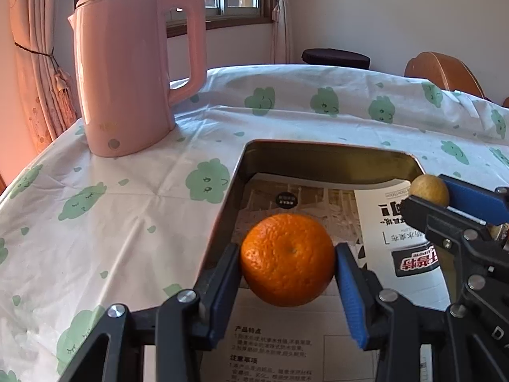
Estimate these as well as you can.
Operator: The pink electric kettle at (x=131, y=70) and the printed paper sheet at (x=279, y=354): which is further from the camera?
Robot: I'd go with the pink electric kettle.
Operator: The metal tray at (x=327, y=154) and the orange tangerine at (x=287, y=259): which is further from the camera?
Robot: I'd go with the metal tray.
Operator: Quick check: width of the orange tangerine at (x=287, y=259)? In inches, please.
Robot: My estimate is 1.7 in.
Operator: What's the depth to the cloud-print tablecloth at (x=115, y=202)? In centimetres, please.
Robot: Its depth is about 19.6 cm.
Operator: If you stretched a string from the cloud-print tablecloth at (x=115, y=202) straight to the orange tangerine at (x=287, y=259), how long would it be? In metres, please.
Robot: Around 0.195 m, point to point.
